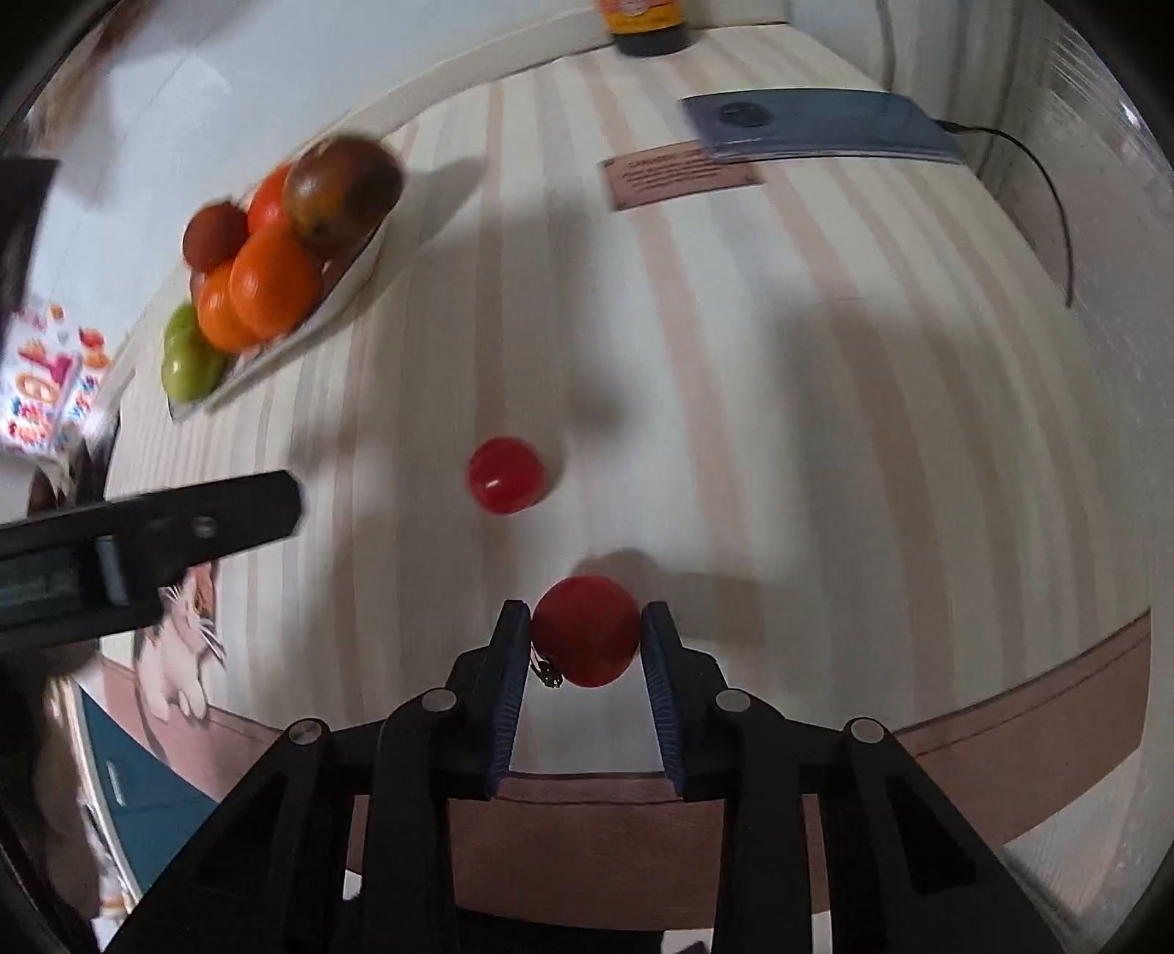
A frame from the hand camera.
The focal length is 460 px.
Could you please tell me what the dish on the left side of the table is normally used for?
It is normally used for holding and serving food such as fruit.

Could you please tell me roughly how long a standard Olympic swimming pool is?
It is 50 metres long.

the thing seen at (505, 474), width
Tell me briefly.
Best guess: 1.1 inches.

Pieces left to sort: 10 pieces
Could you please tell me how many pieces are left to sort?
10 pieces are left.

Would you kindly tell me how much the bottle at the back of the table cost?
I'm sorry, but I can't tell the bottle's price from a photo.

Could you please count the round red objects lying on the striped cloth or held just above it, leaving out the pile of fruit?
There are two.

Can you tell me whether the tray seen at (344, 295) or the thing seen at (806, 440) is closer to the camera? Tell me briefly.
It looks like the thing seen at (806, 440) is nearer.

